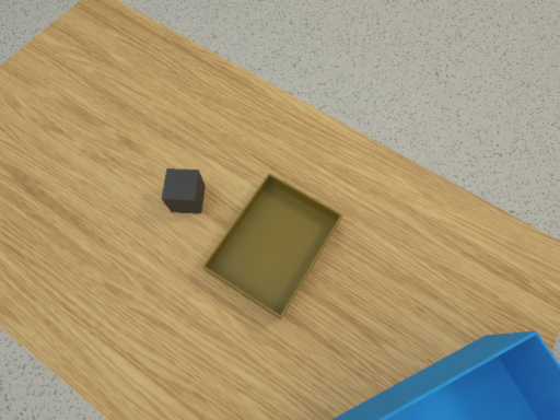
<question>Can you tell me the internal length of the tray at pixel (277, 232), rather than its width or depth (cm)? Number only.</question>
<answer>11.6</answer>
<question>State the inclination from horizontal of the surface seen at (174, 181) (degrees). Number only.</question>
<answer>0</answer>
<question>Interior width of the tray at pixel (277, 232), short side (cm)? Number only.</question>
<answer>8.6</answer>
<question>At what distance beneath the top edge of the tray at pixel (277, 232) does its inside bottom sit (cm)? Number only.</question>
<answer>1.9</answer>
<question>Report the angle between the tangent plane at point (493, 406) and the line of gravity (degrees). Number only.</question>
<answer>90</answer>
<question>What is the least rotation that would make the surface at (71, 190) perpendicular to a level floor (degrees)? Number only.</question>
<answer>90</answer>
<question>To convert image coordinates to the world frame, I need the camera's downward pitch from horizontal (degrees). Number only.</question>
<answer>68</answer>
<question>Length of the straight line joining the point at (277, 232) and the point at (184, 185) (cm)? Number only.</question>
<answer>10.6</answer>
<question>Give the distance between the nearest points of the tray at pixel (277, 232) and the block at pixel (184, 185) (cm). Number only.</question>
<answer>4.1</answer>
